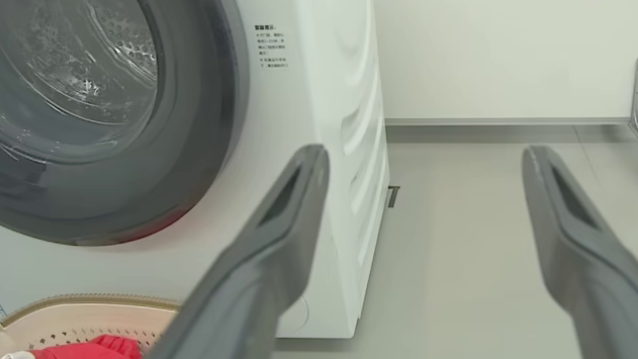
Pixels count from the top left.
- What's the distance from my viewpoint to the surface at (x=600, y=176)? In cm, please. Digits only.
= 93.9
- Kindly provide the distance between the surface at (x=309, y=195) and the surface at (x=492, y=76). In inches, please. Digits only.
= 40.7
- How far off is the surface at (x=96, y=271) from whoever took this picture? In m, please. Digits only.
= 0.715
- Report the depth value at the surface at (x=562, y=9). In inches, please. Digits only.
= 36.2
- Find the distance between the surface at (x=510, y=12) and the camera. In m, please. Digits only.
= 0.950
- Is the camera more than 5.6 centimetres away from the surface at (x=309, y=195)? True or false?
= True
